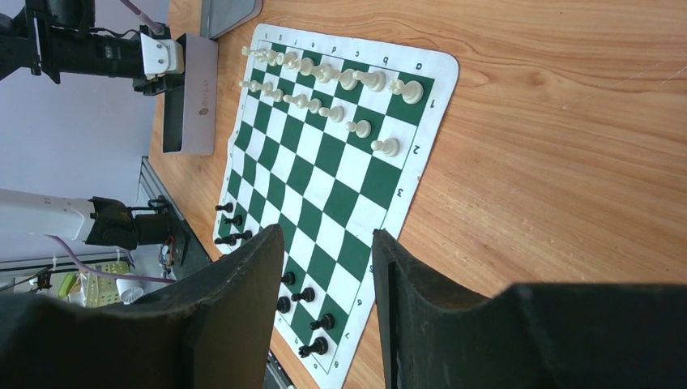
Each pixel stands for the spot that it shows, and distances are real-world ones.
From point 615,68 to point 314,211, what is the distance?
269 millimetres

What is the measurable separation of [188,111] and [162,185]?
31.6 centimetres

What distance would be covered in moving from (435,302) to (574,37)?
0.677 ft

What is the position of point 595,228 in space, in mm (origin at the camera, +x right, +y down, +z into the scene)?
(140, 20, 189)

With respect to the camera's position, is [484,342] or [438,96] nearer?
[484,342]

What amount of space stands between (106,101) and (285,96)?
656 millimetres

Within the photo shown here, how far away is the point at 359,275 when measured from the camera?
319mm

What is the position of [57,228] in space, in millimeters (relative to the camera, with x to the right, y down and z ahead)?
(-469, 59, 571)

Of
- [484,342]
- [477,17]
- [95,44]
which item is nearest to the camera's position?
[484,342]

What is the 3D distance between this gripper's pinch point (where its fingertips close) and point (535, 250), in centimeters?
14.1

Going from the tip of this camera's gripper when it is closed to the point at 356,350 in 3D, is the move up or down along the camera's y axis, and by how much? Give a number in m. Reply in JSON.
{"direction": "down", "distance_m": 0.129}

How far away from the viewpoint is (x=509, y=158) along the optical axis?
0.224 m

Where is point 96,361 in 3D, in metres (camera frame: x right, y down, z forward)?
(-0.029, 0.020, 0.042)

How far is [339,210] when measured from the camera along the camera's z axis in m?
0.340

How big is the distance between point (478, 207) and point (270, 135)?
0.925ft

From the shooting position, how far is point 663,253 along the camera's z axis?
16.9 cm

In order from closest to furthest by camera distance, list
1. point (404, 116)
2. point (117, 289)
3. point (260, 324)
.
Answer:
point (260, 324) → point (404, 116) → point (117, 289)

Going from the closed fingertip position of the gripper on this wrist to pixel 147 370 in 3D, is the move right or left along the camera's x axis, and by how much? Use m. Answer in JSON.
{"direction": "left", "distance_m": 0.023}

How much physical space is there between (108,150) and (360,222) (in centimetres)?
81.0

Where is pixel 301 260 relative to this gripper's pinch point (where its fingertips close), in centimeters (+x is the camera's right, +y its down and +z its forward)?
(-3.6, 5.7, 23.5)

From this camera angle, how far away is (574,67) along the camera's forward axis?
0.647ft

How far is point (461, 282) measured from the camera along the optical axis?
0.808 ft

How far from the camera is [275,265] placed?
133 millimetres

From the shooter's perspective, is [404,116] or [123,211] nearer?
[404,116]

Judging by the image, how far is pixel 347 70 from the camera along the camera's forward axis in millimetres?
324

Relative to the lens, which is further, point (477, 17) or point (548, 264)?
point (477, 17)

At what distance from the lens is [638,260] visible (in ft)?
0.576
